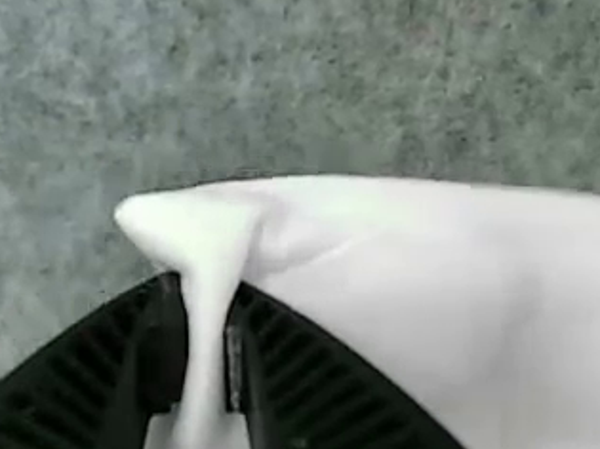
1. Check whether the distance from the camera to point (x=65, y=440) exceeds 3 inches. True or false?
true
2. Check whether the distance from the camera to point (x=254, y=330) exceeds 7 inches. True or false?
false
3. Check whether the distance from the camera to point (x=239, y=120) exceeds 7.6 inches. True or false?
false
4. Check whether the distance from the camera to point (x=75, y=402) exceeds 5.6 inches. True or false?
false
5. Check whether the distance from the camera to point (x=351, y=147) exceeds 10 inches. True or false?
false
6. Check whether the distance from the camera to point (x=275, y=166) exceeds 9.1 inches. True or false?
false
